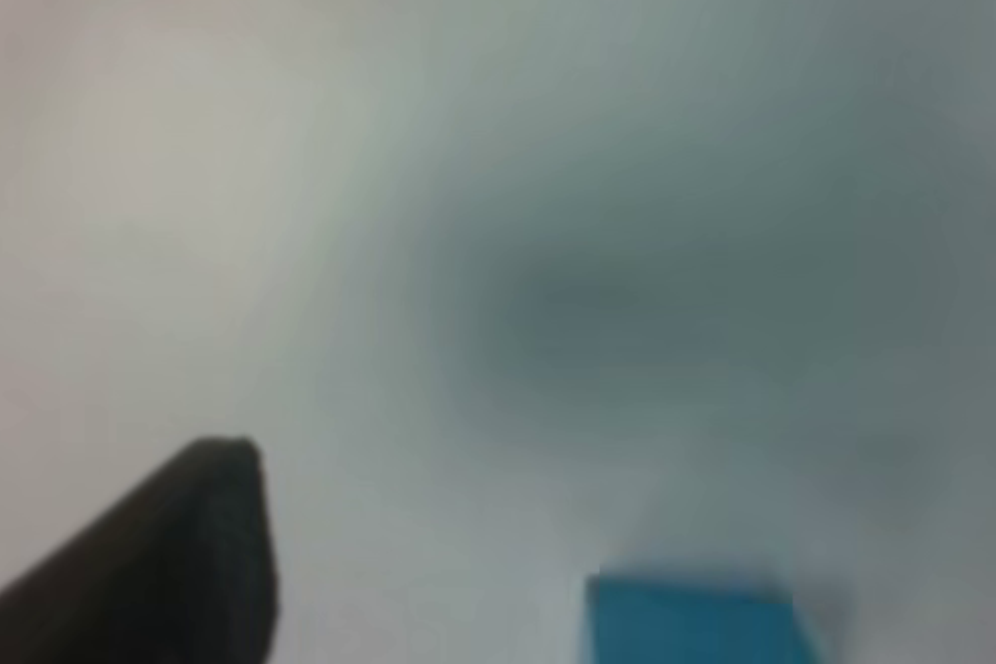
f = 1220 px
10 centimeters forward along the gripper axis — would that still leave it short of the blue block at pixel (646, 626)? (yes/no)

No.

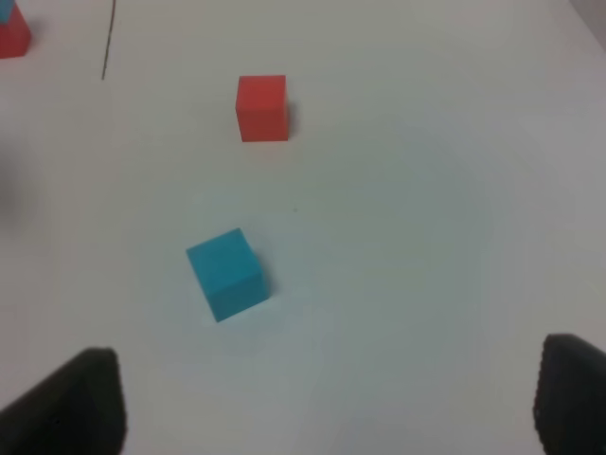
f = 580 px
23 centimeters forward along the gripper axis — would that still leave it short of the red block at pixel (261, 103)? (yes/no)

Yes.

